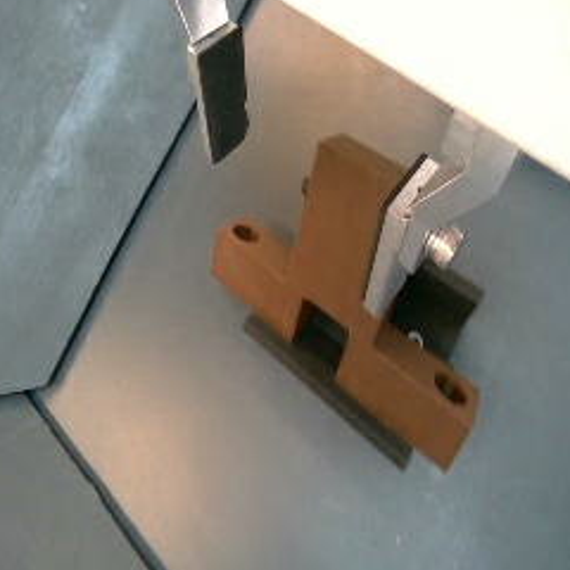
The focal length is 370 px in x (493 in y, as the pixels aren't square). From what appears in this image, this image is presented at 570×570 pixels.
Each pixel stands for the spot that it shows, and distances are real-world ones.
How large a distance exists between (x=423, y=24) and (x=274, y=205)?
9.39 inches

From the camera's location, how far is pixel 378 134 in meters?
0.292

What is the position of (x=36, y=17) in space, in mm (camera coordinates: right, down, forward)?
(-197, -159, 287)

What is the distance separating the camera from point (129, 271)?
1.071 feet

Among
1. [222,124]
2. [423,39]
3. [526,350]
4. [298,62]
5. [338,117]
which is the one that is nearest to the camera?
[423,39]

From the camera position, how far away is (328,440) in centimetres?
25.6

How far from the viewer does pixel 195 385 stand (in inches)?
11.38

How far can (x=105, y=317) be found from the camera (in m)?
0.324

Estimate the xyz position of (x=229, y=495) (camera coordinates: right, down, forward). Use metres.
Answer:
(-0.040, 0.114, 0.266)

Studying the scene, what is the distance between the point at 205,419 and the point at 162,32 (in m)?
0.252

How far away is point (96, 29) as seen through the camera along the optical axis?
30.2cm

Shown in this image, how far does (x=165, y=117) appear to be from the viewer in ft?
1.080

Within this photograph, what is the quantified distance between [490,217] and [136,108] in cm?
29.1

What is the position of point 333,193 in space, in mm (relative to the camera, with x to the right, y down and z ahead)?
(26, -37, 202)

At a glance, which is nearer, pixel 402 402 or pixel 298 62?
pixel 402 402

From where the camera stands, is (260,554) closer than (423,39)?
No

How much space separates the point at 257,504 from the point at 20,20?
1.088ft

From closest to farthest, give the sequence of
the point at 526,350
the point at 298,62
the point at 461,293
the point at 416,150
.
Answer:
the point at 461,293 < the point at 526,350 < the point at 416,150 < the point at 298,62

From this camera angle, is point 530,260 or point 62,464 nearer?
point 530,260

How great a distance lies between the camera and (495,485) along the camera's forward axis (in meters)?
0.227

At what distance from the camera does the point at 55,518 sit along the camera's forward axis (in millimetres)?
267

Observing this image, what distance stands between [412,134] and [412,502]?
0.198 metres

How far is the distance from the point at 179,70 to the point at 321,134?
0.452ft
